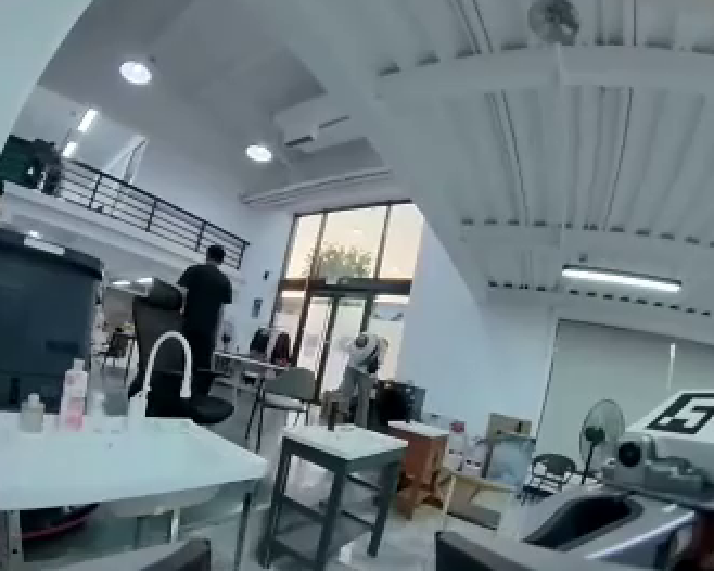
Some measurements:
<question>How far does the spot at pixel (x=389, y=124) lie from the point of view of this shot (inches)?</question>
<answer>Estimated at 84.2 in.</answer>
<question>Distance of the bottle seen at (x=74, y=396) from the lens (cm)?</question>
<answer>I'd say 68.6 cm.</answer>
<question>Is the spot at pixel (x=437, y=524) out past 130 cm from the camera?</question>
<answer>Yes</answer>
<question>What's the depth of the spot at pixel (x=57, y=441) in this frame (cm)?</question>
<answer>The depth is 59.0 cm.</answer>
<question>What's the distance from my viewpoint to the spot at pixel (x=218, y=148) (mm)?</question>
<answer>I'd say 6795 mm.</answer>
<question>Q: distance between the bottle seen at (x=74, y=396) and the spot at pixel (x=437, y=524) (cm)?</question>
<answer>Close to 281.1 cm.</answer>
